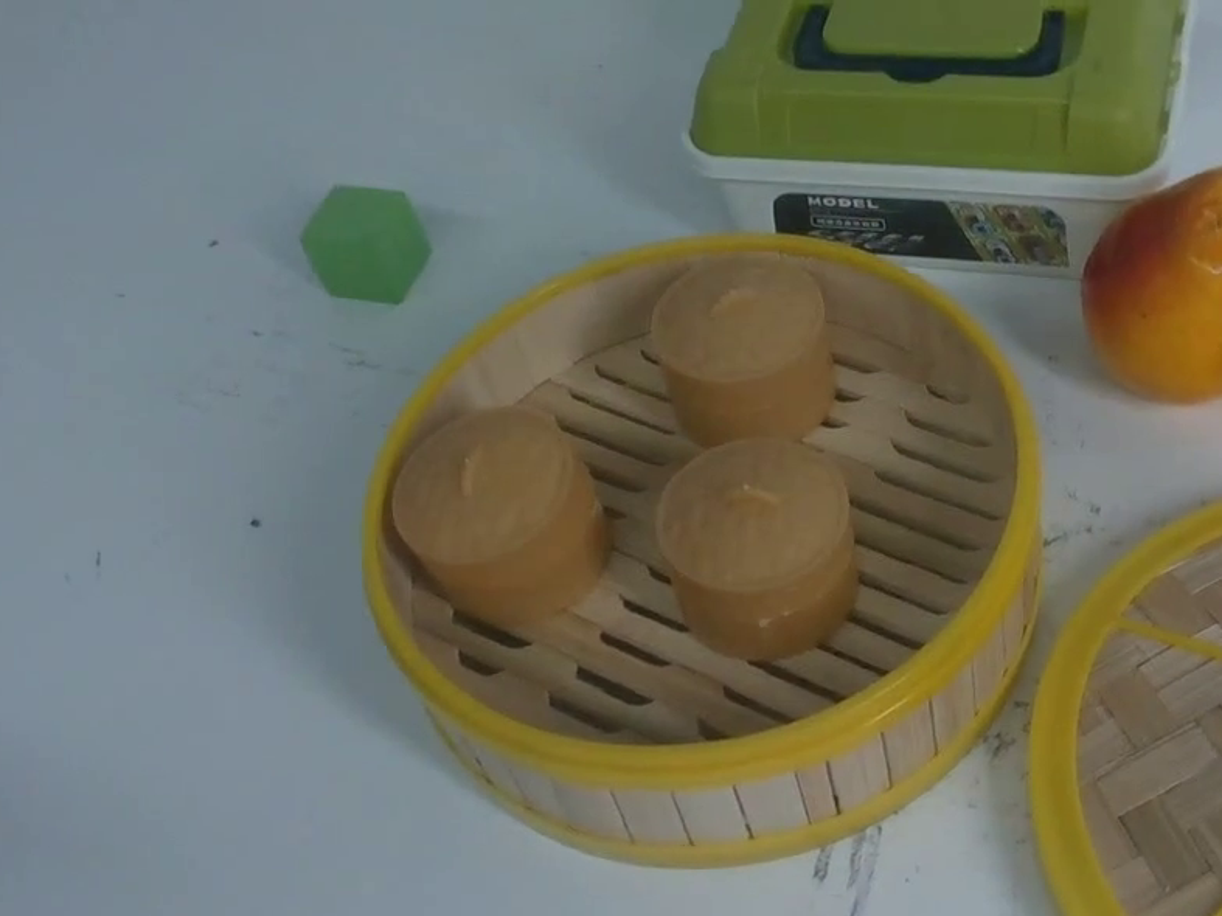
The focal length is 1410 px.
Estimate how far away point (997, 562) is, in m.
0.422
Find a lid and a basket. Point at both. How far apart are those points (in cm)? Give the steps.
Lid: pixel (753, 517), depth ≈ 43.5 cm
Basket: pixel (677, 755), depth ≈ 40.2 cm
Difference in the image plane ≈ 7.2 cm
Depth difference = 43.5 − 40.2 = 3.3 cm
Total distance = √(difference in the image plane² + depth difference²) = √(7.2² + 3.3²) = 7.9 cm
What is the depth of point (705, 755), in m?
0.401
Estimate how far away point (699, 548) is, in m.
0.434
